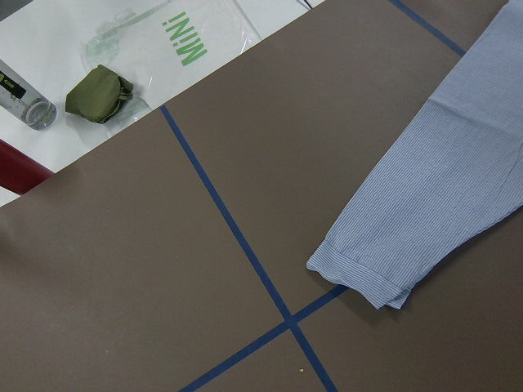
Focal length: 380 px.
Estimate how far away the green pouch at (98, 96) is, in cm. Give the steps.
Physical size: about 10.9 cm
Edge pixels: (80, 115), (119, 76)
Size in the image = sqrt((119 - 80)^2 + (115 - 76)^2) = 55 px
Distance from the camera = focal length * physical size / size in the image = 380 * 10.9 / 55 = 75.3 cm
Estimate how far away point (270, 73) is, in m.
0.593
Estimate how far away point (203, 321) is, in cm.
46.2
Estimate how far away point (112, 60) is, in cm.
83.6
